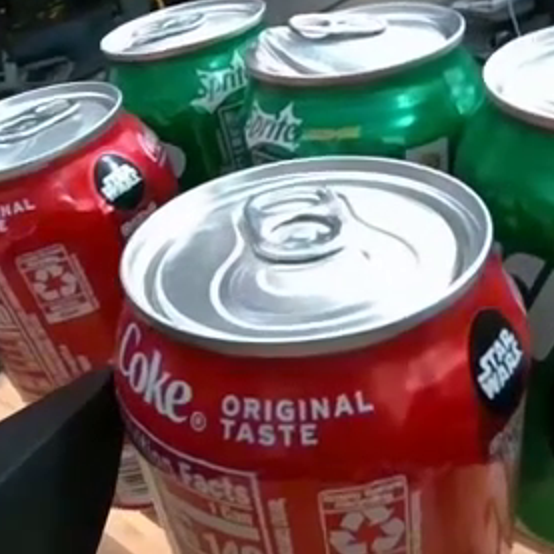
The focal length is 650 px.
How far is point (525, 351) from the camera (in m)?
0.093
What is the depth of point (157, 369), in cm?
8.6
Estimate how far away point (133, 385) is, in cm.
8.9
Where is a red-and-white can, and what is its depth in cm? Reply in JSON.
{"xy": [321, 361], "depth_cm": 7.8}
